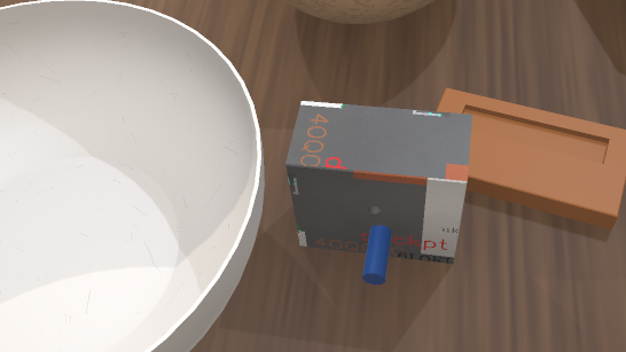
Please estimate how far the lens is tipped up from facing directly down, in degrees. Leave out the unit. 37
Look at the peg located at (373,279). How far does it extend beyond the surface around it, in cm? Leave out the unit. 2.2
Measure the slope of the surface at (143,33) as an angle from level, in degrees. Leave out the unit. 83
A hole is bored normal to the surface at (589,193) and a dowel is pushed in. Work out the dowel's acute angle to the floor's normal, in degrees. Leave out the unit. 0
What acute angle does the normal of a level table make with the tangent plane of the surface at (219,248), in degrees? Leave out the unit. 53
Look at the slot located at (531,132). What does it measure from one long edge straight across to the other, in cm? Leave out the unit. 1.5
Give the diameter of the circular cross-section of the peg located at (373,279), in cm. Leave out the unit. 0.9
